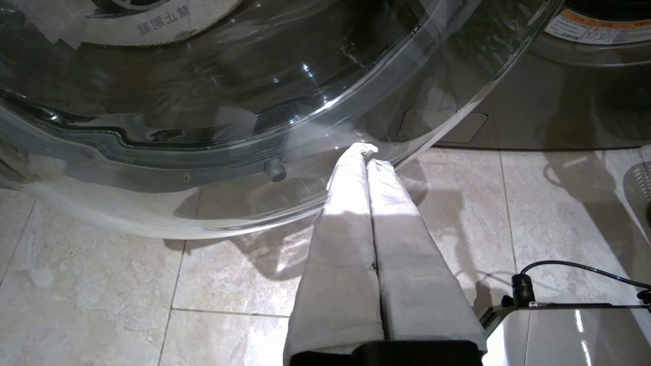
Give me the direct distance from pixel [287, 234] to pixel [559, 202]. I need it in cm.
around 59.0 centimeters

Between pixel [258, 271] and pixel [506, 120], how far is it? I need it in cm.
around 57.5 centimeters

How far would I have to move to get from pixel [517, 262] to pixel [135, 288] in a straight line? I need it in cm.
around 75.5 centimeters

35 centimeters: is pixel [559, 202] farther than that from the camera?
yes

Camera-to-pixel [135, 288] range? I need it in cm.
around 69.1 centimeters

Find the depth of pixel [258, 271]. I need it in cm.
around 70.7 centimeters

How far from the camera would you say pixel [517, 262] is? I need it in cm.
around 71.3 centimeters

